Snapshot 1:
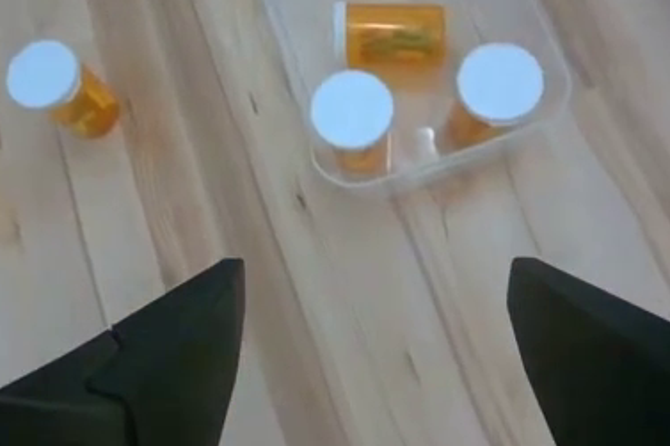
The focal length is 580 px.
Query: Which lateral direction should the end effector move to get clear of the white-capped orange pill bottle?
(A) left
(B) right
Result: (A) left
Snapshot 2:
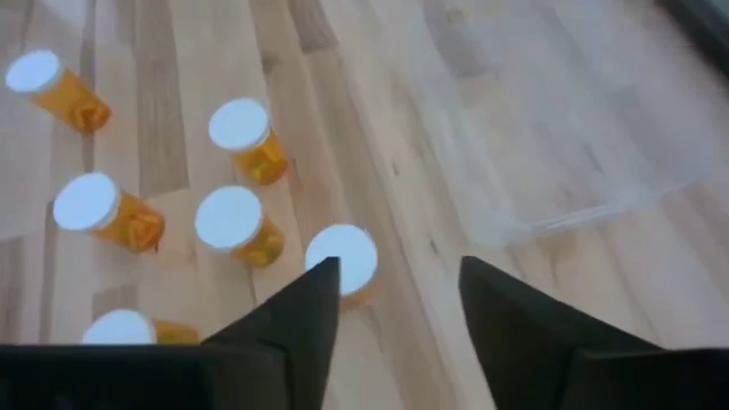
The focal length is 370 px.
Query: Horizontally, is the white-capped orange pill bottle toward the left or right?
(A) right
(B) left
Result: (B) left
